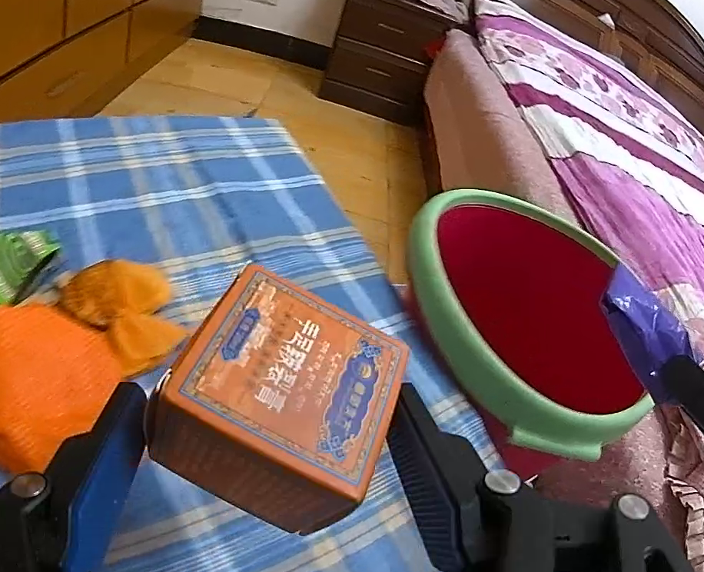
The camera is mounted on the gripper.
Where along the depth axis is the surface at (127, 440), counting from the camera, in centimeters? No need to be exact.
around 9 cm
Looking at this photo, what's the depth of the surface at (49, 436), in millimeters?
around 156 mm
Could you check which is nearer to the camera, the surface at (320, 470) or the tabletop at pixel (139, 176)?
the surface at (320, 470)
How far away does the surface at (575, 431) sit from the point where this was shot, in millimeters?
around 269 mm
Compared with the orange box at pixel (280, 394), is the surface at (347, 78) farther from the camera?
yes
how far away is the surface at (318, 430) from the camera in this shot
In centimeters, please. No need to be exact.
around 9 cm
